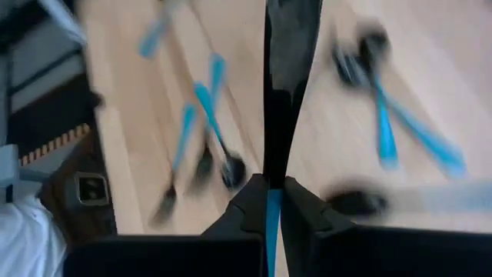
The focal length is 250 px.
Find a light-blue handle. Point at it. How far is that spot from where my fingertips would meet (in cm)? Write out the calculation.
Where the fingertips would meet: at (271, 183), depth ≈ 10.9 cm
Light-blue handle: at (188, 110), depth ≈ 36.1 cm
Ahead = object depth − fingertip depth = 36.1 − 10.9 = 25.2 cm
Right of the fingertips ≈ -9.6 cm
Down from the fingertips ≈ -6.2 cm
Distance = √(ahead² + right² + down²) = √(25.2² + (-9.6)² + (-6.2)²) = 27.7 cm
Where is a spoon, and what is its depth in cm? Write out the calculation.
Position in the image: (167, 201)
Edges: (162, 220), (192, 104)
Size in the image = √((192 − 162)² + (220 − 104)²) = 120 px
True size ≈ 16.5 cm
Distance from the camera = focal length × true size / size in the image = 250 × 16.5 / 120 = 34.4 cm
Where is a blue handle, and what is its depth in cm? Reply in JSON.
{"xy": [204, 97], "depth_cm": 35.7}
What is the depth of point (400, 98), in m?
0.27
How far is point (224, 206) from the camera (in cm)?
31.1
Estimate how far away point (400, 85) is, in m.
0.28
